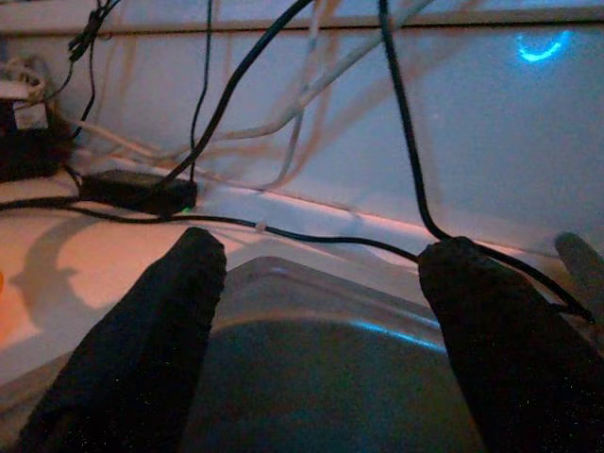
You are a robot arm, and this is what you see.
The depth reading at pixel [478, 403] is 0.074 metres.
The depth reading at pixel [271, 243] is 0.360 metres.
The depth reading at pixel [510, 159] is 0.284 metres.
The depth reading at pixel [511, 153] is 0.282 metres.
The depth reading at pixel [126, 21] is 0.430 metres.
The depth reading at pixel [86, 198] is 0.447 metres.
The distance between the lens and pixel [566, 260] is 0.247 metres.
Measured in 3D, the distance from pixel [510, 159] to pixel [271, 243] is 0.213 metres.
